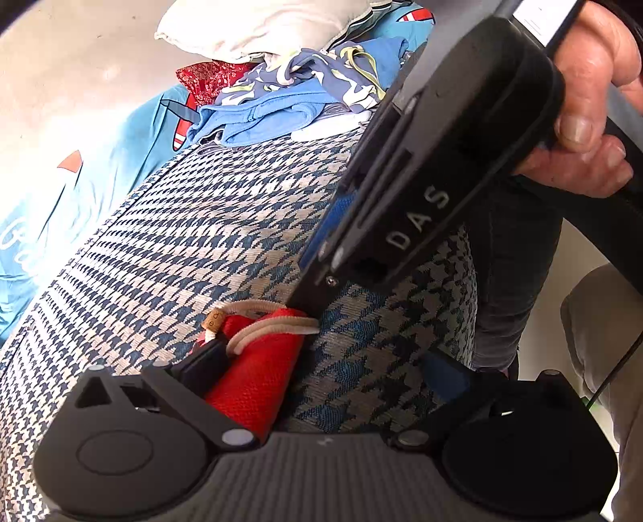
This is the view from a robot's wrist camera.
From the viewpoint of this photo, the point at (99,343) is 219 millimetres away.
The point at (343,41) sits 395 millimetres from the camera.
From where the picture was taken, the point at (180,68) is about 559 millimetres away.
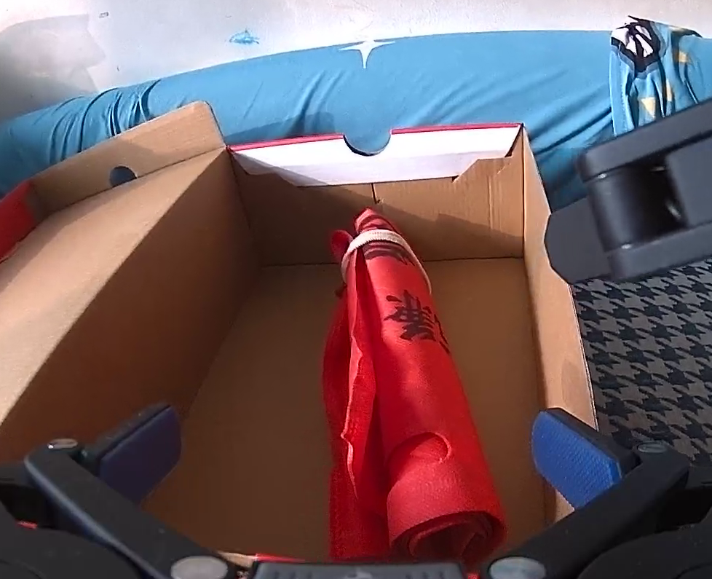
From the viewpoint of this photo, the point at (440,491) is 209 millimetres away.
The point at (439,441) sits 230 millimetres from the camera.
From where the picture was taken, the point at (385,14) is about 481 millimetres away.
